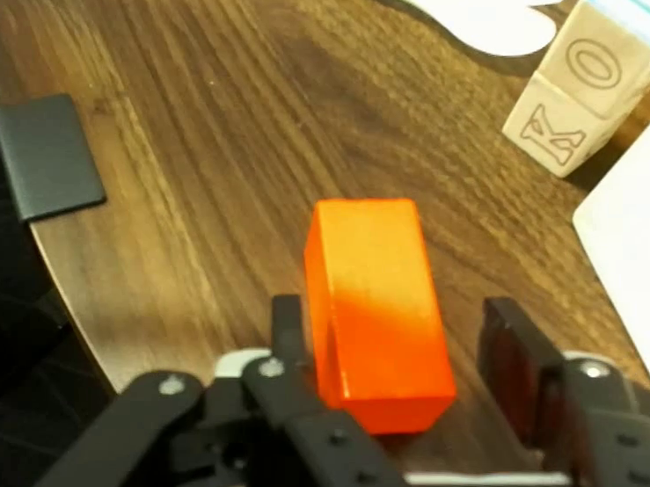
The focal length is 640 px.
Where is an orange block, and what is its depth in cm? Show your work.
Pixel: (373, 277)
Opposite edges: (359, 199), (393, 434)
Size in the image = sqrt((393 - 359)^2 + (434 - 199)^2) = 237 px
Real size: about 6.5 cm
Depth = focal length * real size / size in the image = 640 * 6.5 / 237 = 17.6 cm
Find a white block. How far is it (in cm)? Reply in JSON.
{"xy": [604, 70], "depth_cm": 20.4}
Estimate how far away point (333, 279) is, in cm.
16.9
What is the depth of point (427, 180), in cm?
23.1
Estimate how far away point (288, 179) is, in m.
0.224
